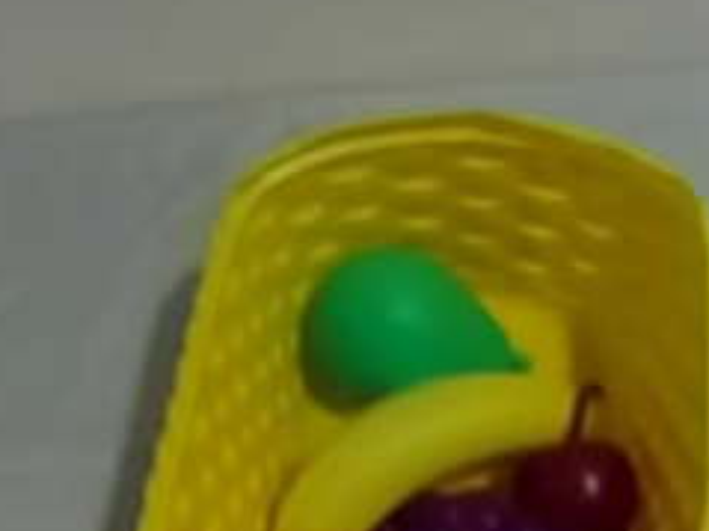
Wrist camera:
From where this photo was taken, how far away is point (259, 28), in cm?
58.6 cm

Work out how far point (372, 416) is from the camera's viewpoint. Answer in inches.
17.4 in

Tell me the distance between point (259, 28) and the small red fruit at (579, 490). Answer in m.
0.296 m

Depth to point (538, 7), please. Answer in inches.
22.6 in

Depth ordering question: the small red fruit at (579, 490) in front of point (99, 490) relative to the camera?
yes

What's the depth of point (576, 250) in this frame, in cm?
48.3 cm

